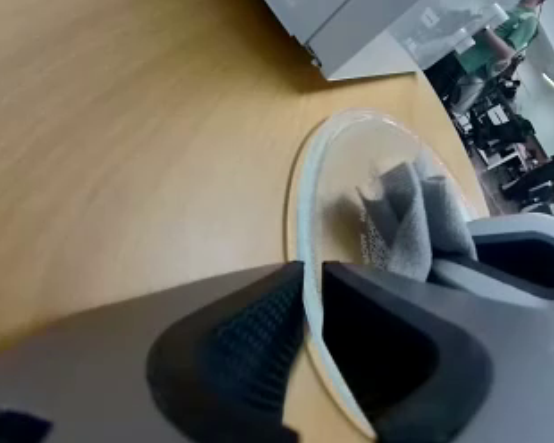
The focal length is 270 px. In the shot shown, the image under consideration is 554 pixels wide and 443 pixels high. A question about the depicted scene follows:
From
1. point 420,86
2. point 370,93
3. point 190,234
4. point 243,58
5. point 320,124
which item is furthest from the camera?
point 420,86

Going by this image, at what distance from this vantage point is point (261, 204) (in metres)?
0.131

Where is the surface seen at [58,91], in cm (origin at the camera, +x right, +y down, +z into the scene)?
(-8.8, -4.4, 8.3)

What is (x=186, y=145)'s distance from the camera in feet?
0.375

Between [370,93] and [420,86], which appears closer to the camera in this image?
[370,93]

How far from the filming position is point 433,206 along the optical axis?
0.446 ft

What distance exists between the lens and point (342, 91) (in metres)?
0.211

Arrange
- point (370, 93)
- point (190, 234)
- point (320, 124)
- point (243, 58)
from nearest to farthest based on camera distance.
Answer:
point (190, 234) < point (243, 58) < point (320, 124) < point (370, 93)

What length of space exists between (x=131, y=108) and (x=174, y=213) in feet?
0.160

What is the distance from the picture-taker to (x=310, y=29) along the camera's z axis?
141 millimetres

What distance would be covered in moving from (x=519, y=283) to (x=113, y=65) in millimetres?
240

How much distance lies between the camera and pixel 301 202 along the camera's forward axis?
147 millimetres

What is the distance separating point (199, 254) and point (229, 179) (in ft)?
0.121

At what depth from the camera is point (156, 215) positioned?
101 mm

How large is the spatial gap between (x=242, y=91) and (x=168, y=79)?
0.043 metres

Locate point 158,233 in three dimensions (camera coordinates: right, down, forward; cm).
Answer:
(-4.4, 0.6, 10.0)

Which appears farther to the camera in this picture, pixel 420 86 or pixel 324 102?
pixel 420 86

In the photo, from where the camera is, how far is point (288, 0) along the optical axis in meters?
0.138

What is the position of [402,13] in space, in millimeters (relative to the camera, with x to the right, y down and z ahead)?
(68, -109, 106)

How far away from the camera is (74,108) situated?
0.286 feet

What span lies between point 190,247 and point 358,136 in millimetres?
154

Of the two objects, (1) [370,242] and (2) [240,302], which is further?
(1) [370,242]
